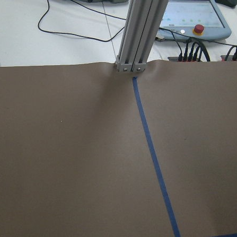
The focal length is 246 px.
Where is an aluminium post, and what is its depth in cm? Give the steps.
Location: (135, 37)
Edge pixels: (123, 31), (154, 38)
Apparent span = sqrt((154 - 123)^2 + (38 - 31)^2) = 32 px
Physical span: about 6.6 cm
Depth = focal length * physical span / apparent span = 246 * 6.6 / 32 = 50.7 cm
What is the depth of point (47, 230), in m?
0.390
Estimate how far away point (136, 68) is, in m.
0.567
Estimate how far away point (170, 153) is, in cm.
47.8
